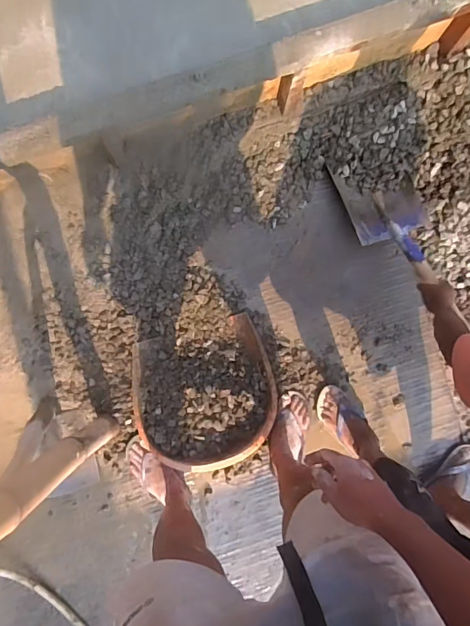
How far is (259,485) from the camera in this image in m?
1.345

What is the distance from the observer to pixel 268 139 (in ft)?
4.092

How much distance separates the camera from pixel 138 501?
1.310 metres

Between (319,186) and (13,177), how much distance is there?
84.3 cm

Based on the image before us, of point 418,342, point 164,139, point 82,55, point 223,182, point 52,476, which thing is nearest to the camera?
point 52,476

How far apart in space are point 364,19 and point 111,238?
791 millimetres

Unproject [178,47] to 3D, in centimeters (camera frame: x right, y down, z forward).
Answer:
(-13.4, -63.2, 104.5)

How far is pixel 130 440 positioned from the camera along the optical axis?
4.114 feet

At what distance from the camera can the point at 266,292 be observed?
133.5cm

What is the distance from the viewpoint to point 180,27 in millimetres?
1037

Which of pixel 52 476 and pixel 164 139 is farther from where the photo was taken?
pixel 164 139

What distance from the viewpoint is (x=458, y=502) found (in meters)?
1.252

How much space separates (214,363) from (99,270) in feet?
1.353

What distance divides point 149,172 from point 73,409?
69.7cm

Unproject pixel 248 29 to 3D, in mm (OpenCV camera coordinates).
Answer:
(31, -673, 1041)

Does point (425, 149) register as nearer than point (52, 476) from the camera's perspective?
No

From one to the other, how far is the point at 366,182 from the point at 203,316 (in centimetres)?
63.2

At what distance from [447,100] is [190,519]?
4.264ft

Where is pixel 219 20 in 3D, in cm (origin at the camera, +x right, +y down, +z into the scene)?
(-3.7, -69.3, 104.1)

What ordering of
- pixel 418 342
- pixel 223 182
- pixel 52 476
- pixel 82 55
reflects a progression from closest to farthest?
pixel 52 476
pixel 82 55
pixel 223 182
pixel 418 342

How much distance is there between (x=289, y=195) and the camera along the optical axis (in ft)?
4.345

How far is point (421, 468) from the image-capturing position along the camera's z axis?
4.536ft

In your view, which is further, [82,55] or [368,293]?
[368,293]
